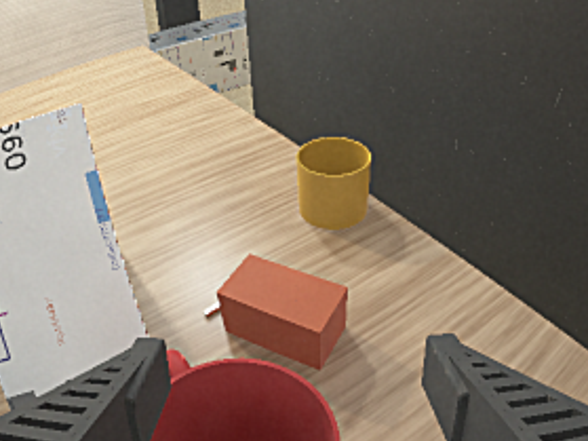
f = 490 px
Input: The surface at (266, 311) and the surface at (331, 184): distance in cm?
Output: about 12 centimeters
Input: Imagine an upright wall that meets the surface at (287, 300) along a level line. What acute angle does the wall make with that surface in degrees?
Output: about 90°
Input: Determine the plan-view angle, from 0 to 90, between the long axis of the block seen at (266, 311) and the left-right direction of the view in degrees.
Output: about 28°
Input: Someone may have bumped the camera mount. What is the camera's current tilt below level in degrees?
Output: about 39°
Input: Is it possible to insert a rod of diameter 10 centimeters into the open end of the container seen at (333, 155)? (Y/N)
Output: N
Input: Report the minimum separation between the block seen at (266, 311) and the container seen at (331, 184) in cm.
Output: about 8 centimeters
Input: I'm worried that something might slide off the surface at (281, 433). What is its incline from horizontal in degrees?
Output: about 84°
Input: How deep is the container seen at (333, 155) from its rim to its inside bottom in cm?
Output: about 4 centimeters
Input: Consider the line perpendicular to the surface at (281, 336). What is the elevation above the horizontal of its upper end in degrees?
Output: about 0°
